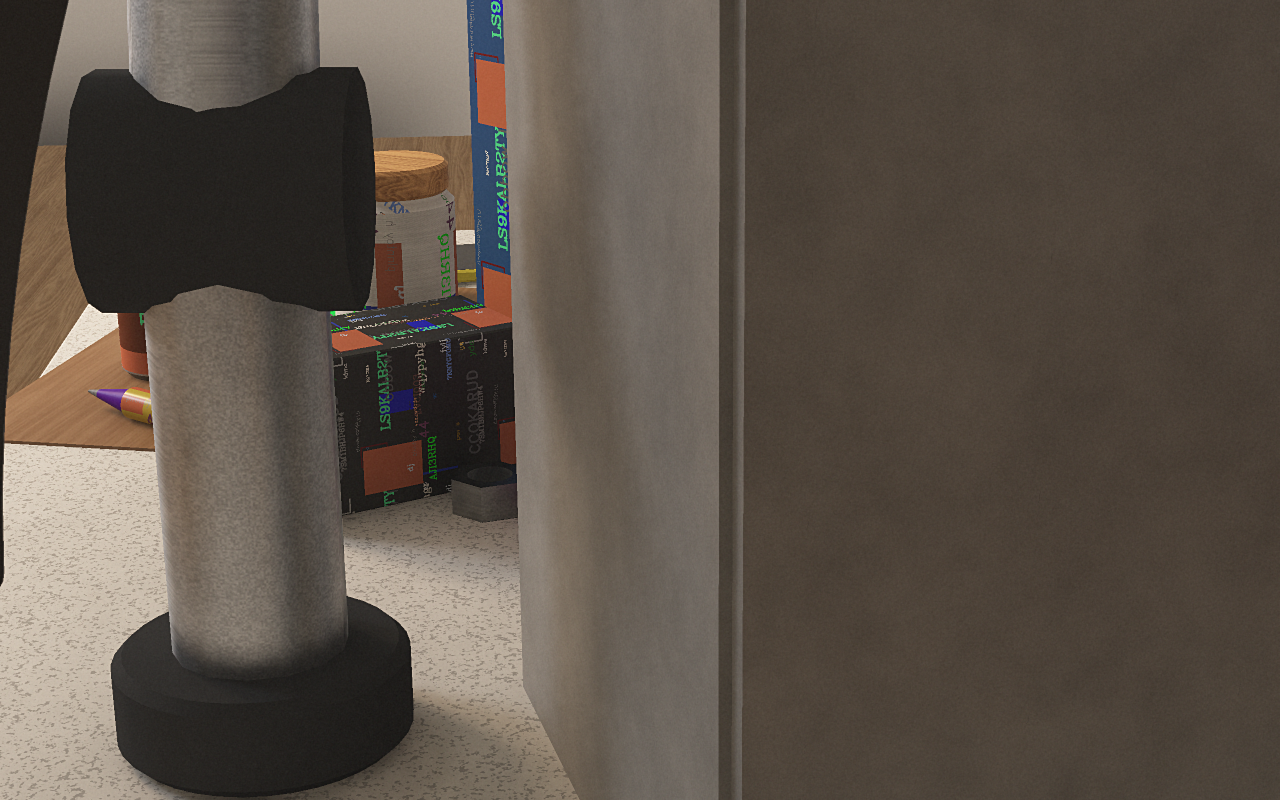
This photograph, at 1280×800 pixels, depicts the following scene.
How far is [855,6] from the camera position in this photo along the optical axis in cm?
47.9

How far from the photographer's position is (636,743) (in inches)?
24.56

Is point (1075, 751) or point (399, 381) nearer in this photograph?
point (1075, 751)

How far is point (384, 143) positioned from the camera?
5.60 meters

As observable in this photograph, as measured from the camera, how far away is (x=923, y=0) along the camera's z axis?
482 mm

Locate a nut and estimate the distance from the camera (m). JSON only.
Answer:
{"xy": [485, 491], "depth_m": 0.955}

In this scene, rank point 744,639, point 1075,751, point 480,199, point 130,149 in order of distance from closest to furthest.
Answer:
point 744,639 → point 1075,751 → point 130,149 → point 480,199

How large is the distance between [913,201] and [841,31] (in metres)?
0.04

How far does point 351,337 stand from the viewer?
0.97 metres

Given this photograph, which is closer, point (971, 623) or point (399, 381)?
point (971, 623)

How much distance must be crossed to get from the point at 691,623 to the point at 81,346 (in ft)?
2.54

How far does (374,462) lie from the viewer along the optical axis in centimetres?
96.6

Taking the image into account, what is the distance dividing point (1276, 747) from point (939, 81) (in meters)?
0.21

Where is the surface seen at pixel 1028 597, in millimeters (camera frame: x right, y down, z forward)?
(99, 50, 537)

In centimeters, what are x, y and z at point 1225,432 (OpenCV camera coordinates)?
(14.9, 0.8, 53.8)

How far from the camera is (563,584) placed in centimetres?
70.6

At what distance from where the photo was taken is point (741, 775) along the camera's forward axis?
0.53 meters

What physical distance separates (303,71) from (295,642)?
19.4cm
